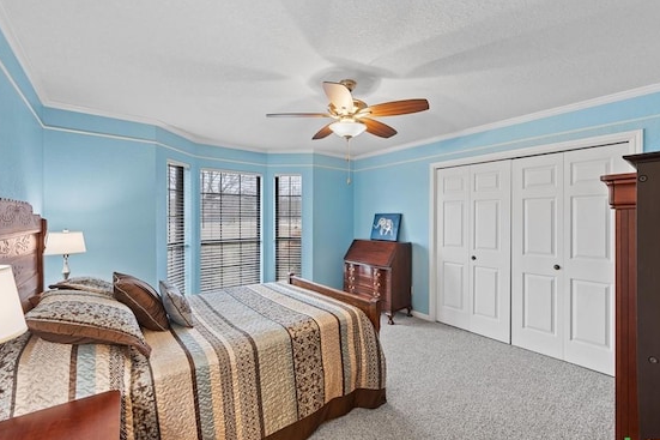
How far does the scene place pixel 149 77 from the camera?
96.5 inches

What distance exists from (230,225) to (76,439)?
12.6ft

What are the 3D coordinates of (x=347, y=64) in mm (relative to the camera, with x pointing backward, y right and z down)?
(-2135, 127, -1057)

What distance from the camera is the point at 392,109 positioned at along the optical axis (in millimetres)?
2245

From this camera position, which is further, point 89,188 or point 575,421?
point 89,188

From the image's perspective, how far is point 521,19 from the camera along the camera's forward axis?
1654mm

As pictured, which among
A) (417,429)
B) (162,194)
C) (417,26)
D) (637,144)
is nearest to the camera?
(417,26)

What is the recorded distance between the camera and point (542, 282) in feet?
10.6

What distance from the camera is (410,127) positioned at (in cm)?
373

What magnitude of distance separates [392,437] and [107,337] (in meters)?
1.74

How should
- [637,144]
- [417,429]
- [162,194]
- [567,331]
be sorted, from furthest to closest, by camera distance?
[162,194], [567,331], [637,144], [417,429]

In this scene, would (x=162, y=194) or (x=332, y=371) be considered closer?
(x=332, y=371)

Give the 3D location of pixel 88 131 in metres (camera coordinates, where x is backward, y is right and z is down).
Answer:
(-3.21, -2.39, -0.88)

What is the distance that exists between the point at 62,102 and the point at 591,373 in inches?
214

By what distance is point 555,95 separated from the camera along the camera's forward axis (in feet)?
8.82

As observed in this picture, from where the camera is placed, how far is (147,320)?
6.74 ft

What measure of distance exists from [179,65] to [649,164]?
256 centimetres

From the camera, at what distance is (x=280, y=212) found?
5.10 metres

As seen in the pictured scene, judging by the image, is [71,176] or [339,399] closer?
[339,399]

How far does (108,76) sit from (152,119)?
107 cm

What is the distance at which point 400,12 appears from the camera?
1599 mm

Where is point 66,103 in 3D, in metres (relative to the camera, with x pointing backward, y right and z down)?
(-3.05, -2.47, -1.09)

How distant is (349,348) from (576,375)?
2.16 m
